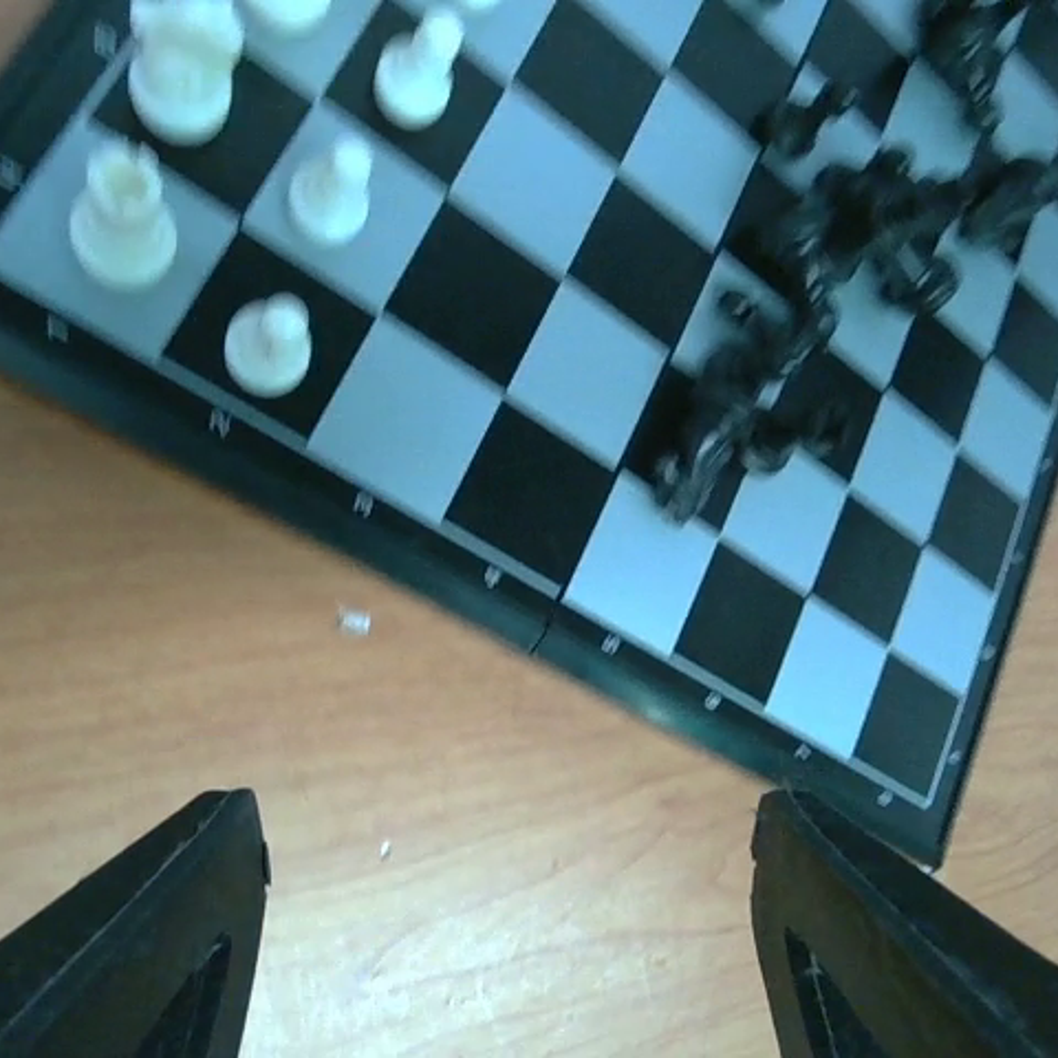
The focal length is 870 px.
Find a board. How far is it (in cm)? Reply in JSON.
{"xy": [519, 325], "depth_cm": 19.0}
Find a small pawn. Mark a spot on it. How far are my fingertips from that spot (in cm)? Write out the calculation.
Where the fingertips would meet: pixel (509, 843), depth ≈ 9.5 cm
Small pawn: pixel (415, 65), depth ≈ 17.4 cm
Ahead = object depth − fingertip depth = 17.4 − 9.5 = 7.9 cm
Right of the fingertips ≈ -1.9 cm
Down from the fingertips ≈ -13.0 cm
Total distance = √(ahead² + right² + down²) = √(7.9² + (-1.9)² + (-13.0)²) = 15.3 cm
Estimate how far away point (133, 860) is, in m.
0.07
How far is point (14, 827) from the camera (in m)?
0.16
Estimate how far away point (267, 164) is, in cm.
17.2
